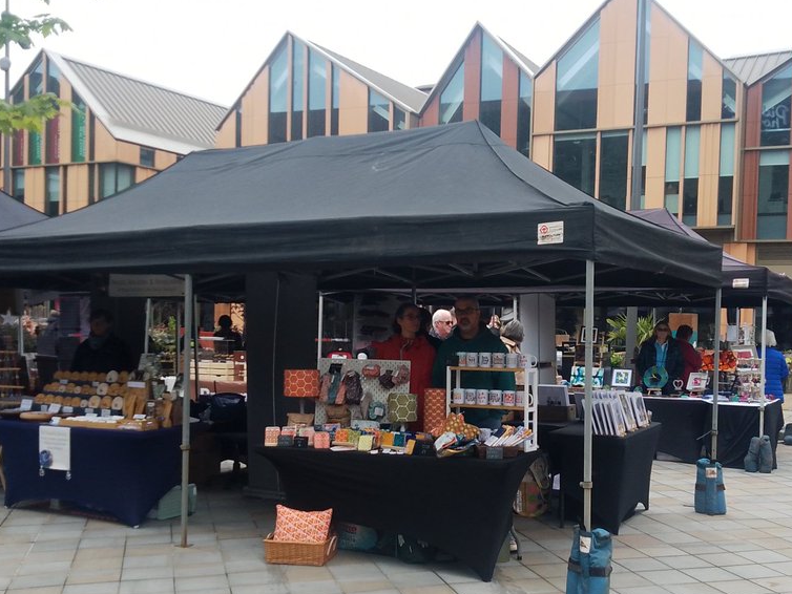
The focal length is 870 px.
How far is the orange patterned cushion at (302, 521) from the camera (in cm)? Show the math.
Endpoints: (274, 522), (330, 528)
Actual size ~ 36.1 cm
Apparent size = sqrt((330 - 274)**2 + (528 - 522)**2) = 56 px
Distance from the camera = focal length * actual size / apparent size = 870 * 36.1 / 56 = 560.8 cm
